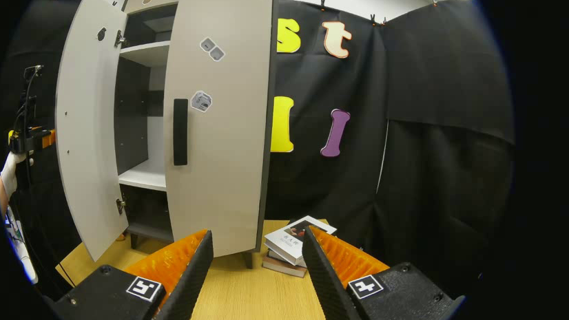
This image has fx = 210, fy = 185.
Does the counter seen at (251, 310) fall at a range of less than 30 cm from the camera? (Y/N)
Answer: N
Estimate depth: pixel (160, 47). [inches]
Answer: roughly 16.1 in
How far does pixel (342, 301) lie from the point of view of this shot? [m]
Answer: roughly 0.065 m
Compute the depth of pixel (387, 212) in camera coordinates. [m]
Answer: roughly 1.153 m
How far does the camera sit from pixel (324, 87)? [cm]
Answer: roughly 101.5 cm
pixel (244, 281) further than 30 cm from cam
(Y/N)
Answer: Y
